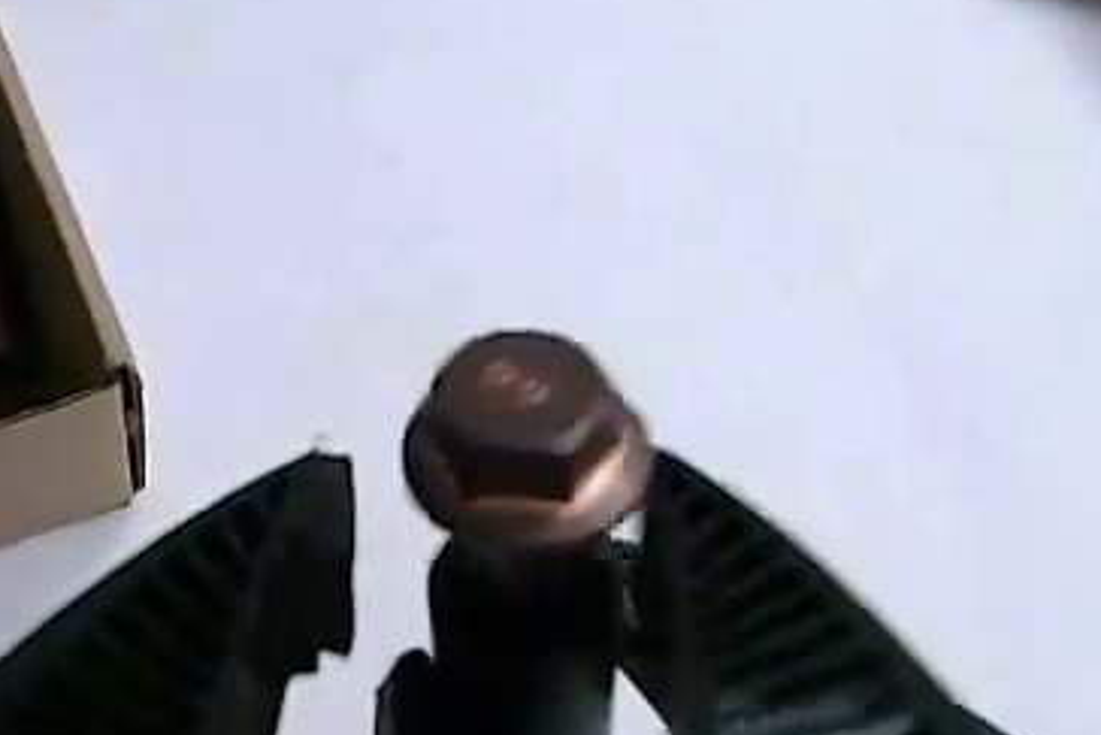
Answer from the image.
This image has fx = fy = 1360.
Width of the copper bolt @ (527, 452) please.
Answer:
That'd be about 0.019 metres.
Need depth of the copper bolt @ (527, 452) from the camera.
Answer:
Looks like 0.112 metres.
